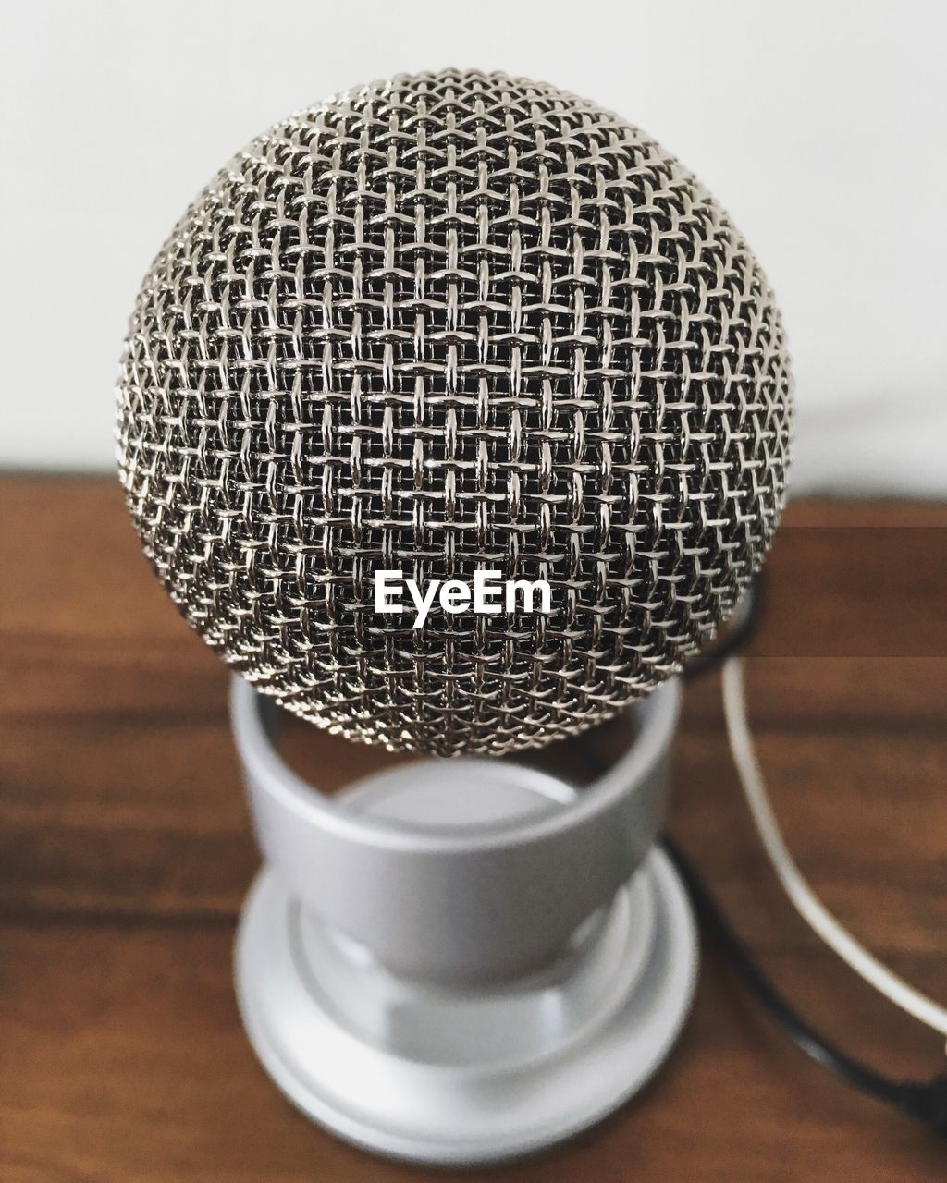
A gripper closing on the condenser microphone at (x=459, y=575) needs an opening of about 112 mm.
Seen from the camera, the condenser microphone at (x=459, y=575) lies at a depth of 274 mm.
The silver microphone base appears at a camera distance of 377 mm.
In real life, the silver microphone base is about 108 mm long.
